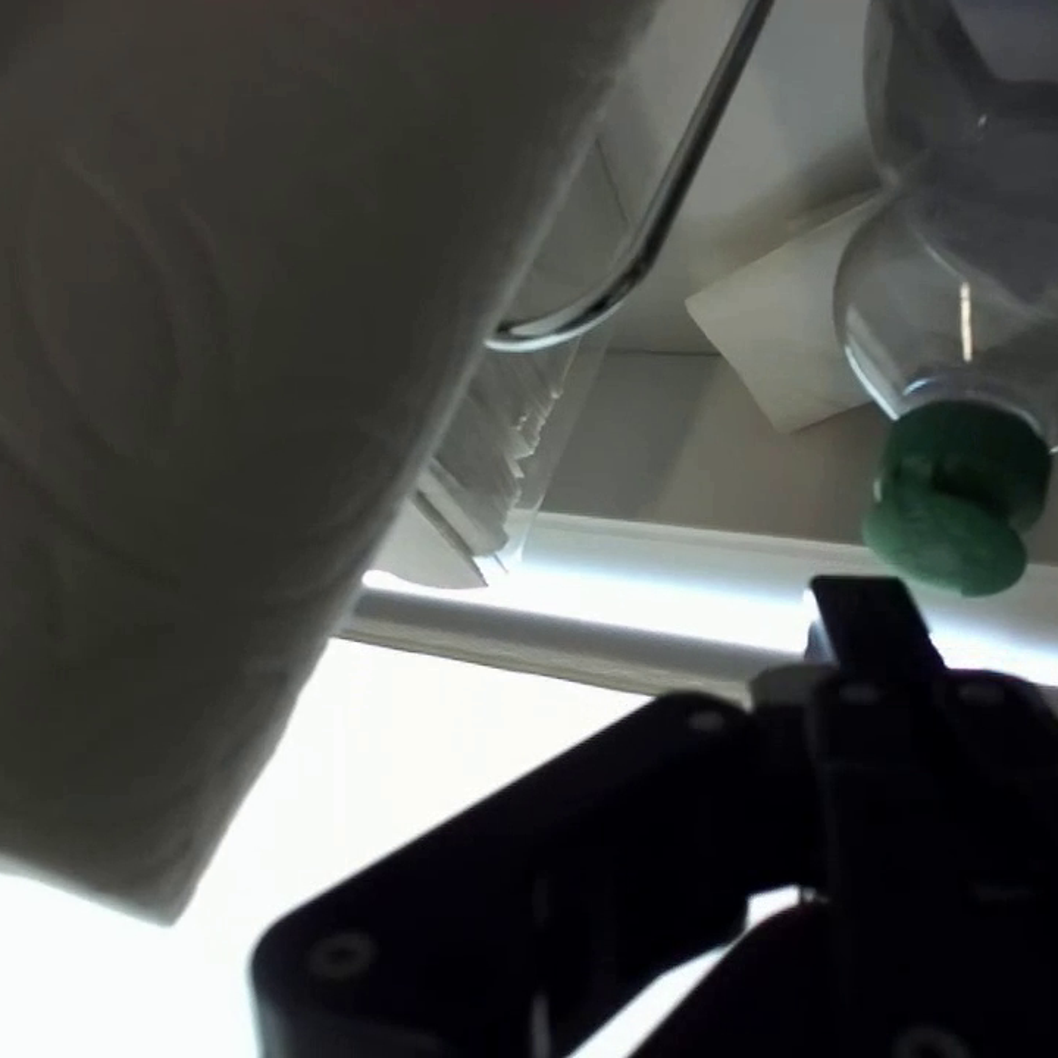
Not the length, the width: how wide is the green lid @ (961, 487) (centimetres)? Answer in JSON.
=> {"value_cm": 2.8}
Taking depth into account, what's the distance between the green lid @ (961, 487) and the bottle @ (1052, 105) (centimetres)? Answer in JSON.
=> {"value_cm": 8.5}
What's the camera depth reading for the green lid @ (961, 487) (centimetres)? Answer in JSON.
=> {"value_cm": 18.5}
